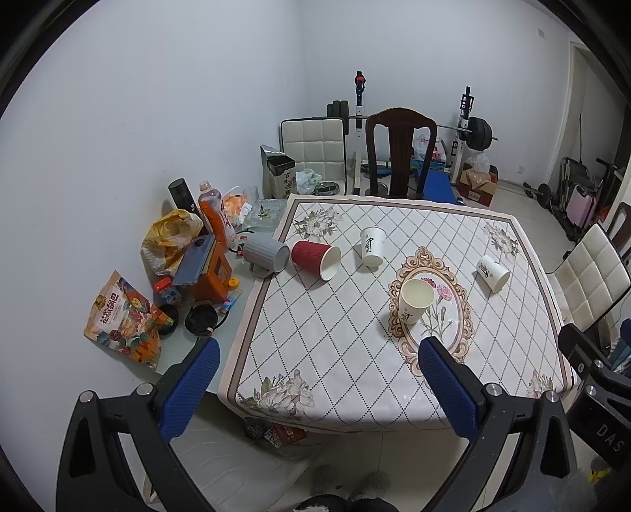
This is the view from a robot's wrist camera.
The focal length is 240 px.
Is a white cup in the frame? Yes.
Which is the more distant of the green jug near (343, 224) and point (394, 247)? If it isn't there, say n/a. n/a
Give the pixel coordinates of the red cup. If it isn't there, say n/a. (315, 258)
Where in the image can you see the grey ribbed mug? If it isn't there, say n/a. (264, 254)
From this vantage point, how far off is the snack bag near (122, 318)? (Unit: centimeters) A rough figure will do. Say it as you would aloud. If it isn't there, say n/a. Thirty-nine centimetres.
